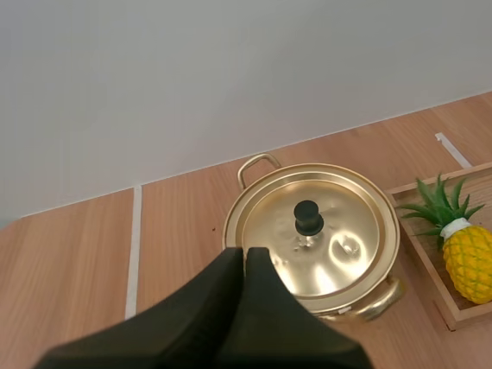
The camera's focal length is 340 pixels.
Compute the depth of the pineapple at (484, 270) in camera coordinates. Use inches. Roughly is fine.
11 inches
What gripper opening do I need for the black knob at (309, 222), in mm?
24 millimeters
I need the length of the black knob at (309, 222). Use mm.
34 millimeters
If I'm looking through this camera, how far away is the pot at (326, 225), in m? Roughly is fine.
0.33 meters
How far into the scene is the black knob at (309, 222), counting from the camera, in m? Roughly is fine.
0.31 meters
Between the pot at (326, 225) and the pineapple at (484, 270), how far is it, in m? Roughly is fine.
0.14 meters
